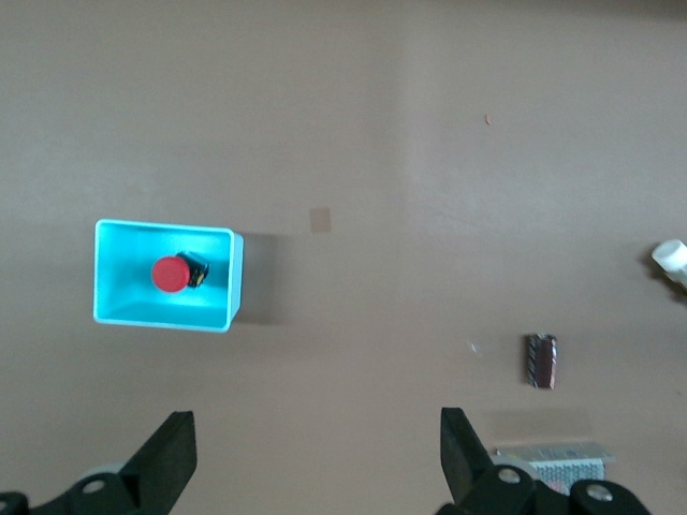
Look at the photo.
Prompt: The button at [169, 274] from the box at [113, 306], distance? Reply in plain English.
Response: The segment joining the button at [169, 274] and the box at [113, 306] has a length of 9.3 cm.

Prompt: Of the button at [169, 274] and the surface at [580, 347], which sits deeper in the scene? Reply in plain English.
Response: Between the button at [169, 274] and the surface at [580, 347], the more distant from the lens is the surface at [580, 347].

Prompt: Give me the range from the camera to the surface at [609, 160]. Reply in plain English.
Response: Measured from the camera, the surface at [609, 160] is 49.4 cm away.

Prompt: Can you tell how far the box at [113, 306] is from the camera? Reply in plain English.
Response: The camera is separated from the box at [113, 306] by 45.8 cm.

